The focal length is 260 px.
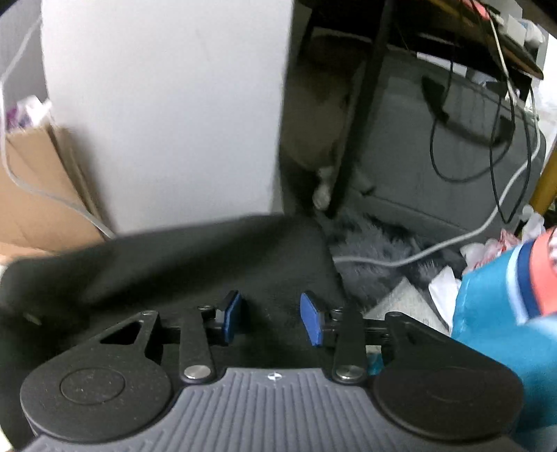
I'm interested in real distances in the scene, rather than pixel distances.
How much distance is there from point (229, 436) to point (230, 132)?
7.85 inches

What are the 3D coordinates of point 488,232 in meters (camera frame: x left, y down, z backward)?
(-0.351, -0.005, -0.320)

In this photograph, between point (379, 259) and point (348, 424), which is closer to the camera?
point (348, 424)

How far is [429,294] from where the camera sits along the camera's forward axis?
12.32 inches

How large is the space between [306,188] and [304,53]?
0.314 metres

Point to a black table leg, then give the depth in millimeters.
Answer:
[359, 122], 321 millimeters

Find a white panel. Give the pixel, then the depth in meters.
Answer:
[157, 104], 0.171 meters

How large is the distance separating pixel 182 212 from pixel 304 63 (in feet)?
1.373

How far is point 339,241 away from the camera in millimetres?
385

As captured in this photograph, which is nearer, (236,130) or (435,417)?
(435,417)

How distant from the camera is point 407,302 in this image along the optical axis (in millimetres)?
311

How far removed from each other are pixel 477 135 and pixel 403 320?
0.368 metres

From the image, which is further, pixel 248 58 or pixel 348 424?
pixel 248 58

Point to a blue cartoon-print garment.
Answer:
(505,313)

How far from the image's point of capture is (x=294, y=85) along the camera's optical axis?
0.443 m

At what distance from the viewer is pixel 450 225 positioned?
36.2cm

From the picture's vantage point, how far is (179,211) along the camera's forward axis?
0.247 meters

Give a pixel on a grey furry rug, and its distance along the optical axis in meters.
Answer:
(376,250), 0.379 meters

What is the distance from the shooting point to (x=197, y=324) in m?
0.078

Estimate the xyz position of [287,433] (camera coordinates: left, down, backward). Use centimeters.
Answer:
(-0.2, 3.9, -4.0)

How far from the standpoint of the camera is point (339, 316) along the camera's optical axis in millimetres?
87
